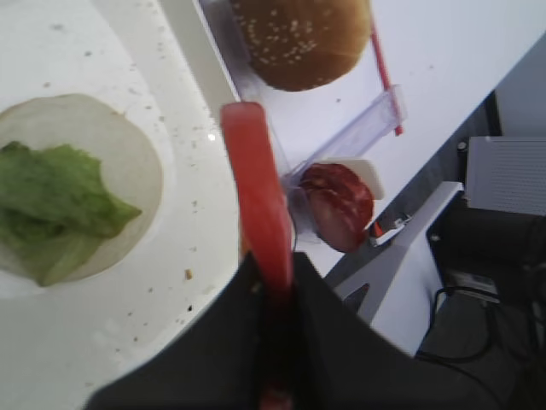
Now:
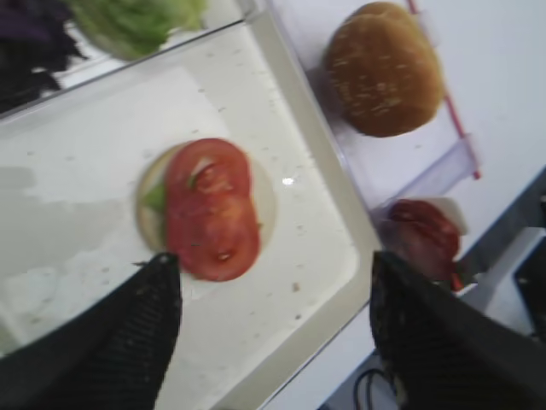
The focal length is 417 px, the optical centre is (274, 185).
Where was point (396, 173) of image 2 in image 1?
[310, 133]
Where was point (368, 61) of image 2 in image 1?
out of view
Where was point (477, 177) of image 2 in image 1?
[399, 132]
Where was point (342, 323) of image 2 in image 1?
hidden
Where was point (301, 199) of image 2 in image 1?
[197, 169]
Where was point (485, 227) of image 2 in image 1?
[404, 185]
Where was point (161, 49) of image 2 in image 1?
out of view
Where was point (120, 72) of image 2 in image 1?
out of view
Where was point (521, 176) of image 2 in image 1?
[440, 129]
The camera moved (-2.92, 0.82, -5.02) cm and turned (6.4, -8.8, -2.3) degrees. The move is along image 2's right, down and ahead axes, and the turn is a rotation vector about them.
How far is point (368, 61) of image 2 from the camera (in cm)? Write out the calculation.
In image 1: out of view, so can't triangulate
Depth by eye ≈ 27.6 cm
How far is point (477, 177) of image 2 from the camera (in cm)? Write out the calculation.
In image 1: (399, 132)
Lens distortion: small
With the camera's turn undone = (399, 132) rotated by (-6.4, 8.8, 2.3) degrees = (473, 184)
Parallax in y = 184 − 177 = 7 px, too small to triangulate
Depth by eye ≈ 45.1 cm
